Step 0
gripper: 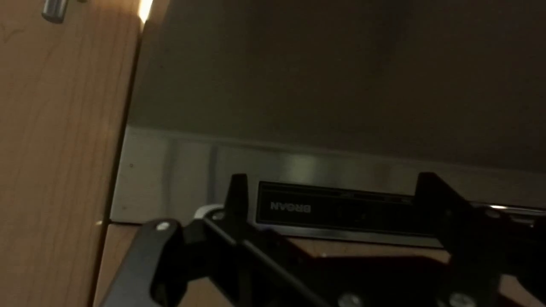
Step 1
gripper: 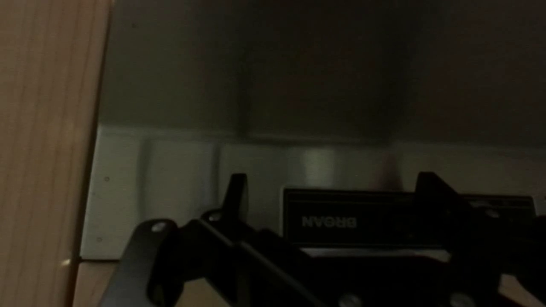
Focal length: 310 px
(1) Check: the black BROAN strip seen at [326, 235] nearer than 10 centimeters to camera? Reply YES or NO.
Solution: NO
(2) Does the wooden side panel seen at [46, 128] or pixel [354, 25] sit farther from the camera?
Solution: the wooden side panel seen at [46, 128]
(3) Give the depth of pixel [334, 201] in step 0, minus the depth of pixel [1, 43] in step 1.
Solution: 6.1 centimeters
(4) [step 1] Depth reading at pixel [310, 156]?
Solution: 17.1 centimeters
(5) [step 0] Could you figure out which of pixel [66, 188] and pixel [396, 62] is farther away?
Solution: pixel [66, 188]
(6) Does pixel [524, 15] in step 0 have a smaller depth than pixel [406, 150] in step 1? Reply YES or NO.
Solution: YES
